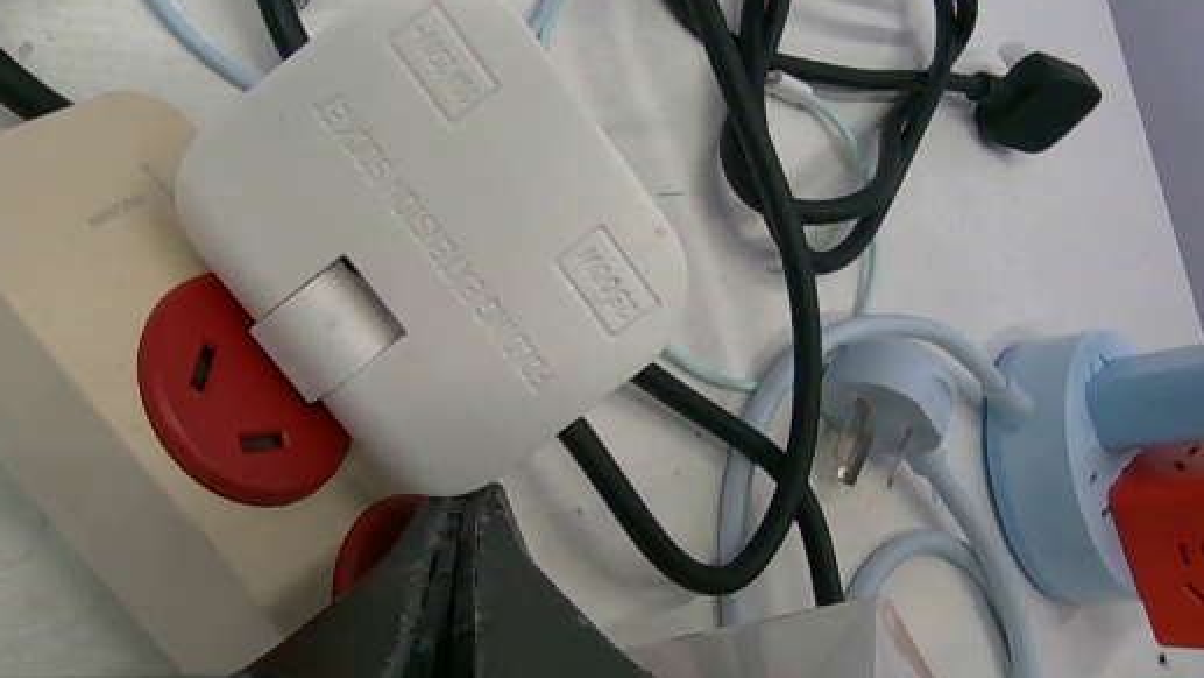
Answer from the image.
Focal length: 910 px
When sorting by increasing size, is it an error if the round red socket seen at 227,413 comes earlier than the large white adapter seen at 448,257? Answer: No
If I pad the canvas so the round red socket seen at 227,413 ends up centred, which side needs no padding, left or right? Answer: Right
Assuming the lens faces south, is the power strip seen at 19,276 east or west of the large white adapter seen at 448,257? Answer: East
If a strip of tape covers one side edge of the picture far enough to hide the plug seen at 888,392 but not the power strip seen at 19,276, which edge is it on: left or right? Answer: Right
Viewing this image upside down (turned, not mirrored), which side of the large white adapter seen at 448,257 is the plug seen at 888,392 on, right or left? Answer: Left
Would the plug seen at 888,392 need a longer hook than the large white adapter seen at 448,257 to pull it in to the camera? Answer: Yes
